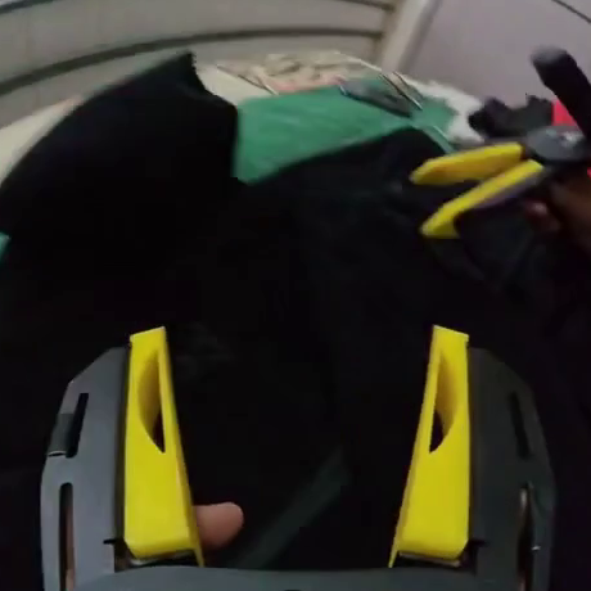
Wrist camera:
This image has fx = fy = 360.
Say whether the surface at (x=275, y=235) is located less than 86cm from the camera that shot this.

yes

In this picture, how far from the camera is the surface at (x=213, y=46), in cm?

roughly 136.0cm

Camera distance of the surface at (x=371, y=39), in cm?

roughly 229.0cm

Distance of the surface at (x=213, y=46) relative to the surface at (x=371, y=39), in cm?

roughly 153.0cm

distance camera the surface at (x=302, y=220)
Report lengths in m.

roughly 0.393m

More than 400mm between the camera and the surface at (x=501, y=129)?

yes

